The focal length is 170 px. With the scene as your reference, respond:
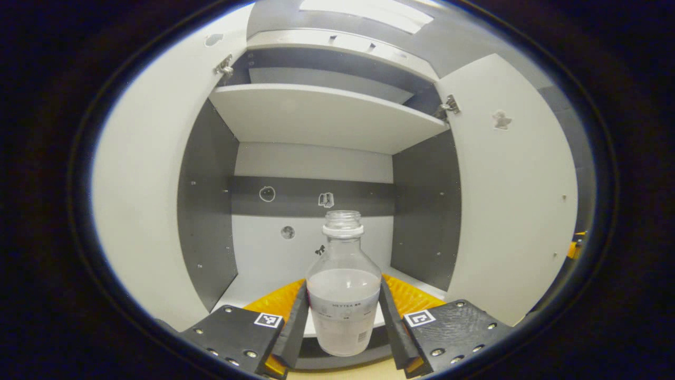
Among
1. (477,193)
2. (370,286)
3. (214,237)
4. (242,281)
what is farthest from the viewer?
(242,281)

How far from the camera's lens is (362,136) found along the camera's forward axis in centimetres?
43.1

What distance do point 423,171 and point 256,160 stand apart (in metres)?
0.47

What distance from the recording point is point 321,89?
24.2 cm

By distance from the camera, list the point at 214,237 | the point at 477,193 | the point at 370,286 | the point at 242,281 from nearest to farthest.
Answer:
1. the point at 370,286
2. the point at 477,193
3. the point at 214,237
4. the point at 242,281

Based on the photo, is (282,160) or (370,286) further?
(282,160)

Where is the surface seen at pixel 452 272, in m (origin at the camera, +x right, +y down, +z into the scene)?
(0.258, 0.204, 0.275)

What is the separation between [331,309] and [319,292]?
0.02m

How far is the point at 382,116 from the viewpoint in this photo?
12.60 inches

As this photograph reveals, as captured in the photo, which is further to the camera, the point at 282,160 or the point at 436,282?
the point at 282,160

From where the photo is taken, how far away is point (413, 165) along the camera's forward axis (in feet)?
1.50

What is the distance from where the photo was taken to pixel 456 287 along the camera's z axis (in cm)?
24.1

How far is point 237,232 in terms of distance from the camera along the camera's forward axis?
16.06 inches

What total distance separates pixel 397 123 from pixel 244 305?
0.58 metres

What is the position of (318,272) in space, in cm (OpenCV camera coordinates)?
(-1.4, 6.8, 11.4)

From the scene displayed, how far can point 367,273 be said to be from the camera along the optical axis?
0.358 ft

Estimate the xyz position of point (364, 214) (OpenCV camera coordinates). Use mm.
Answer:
(81, 76, 514)

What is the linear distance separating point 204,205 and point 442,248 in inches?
20.67

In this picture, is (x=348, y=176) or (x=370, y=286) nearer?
(x=370, y=286)

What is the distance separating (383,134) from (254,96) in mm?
323

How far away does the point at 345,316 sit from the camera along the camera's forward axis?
0.307ft

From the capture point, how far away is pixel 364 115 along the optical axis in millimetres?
321

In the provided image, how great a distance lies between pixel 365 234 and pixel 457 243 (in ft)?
0.94
